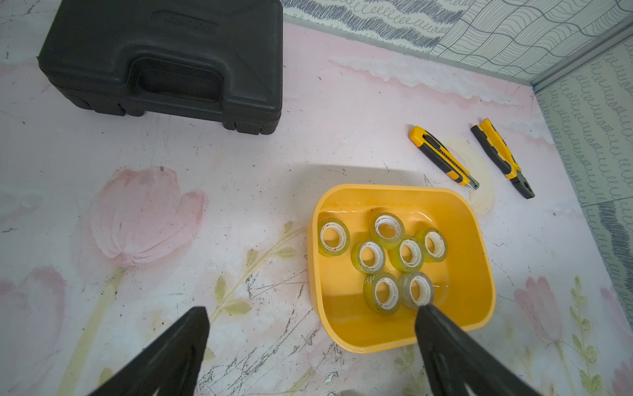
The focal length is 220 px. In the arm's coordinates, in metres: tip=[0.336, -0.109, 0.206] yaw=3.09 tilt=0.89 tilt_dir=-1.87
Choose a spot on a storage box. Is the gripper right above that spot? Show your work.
Storage box: pixel (480, 274)
Where the gripper would land: (267, 299)
Error right in the picture ≈ 0.277 m
Error up in the picture ≈ 0.026 m
Picture right, in the arm's axes = (cos(yaw), sin(yaw)) = (cos(3.09), sin(3.09)) = (-0.999, 0.052)
Picture up, in the arm's axes = (-sin(yaw), cos(yaw)) = (-0.052, -0.999)
Move = error right * picture right + error up * picture up = 0.277 * (-0.999, 0.052) + 0.026 * (-0.052, -0.999) = (-0.278, -0.012) m
New position = tip + move = (0.336, -0.109) + (-0.278, -0.012) = (0.058, -0.121) m
Length of the move = sqrt((-0.278)^2 + (-0.012)^2) = 0.278 m
Lined up (within 0.02 m)? 0.278 >= 0.02, so no
